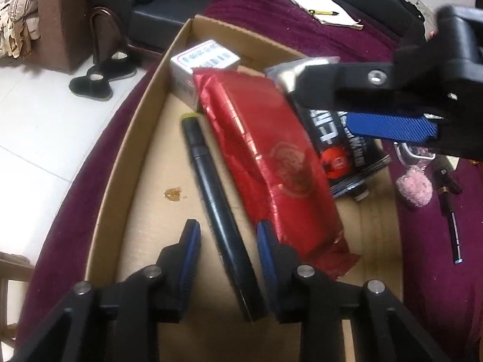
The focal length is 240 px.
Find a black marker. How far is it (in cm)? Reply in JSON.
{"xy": [219, 213], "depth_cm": 13.8}
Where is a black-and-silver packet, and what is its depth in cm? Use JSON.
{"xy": [345, 151], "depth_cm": 16.5}
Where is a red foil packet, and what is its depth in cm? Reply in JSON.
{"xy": [261, 151], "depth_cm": 14.1}
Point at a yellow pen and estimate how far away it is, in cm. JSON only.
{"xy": [323, 13], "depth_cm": 43.1}
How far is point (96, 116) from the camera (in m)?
1.01
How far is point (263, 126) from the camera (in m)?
0.15
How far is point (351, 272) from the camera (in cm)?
16.5
